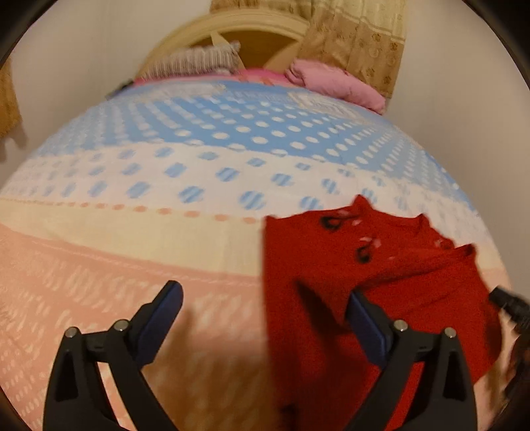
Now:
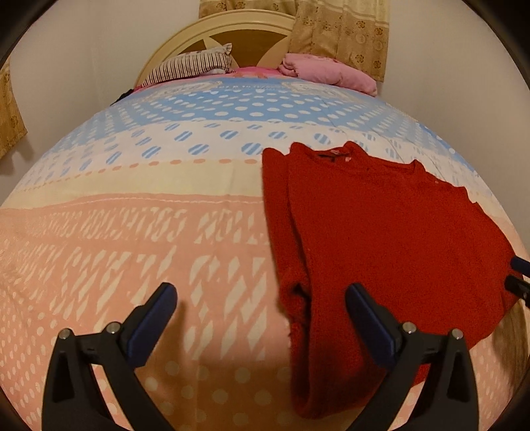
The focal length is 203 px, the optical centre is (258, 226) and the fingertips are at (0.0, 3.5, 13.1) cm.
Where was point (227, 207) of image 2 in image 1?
[222, 289]
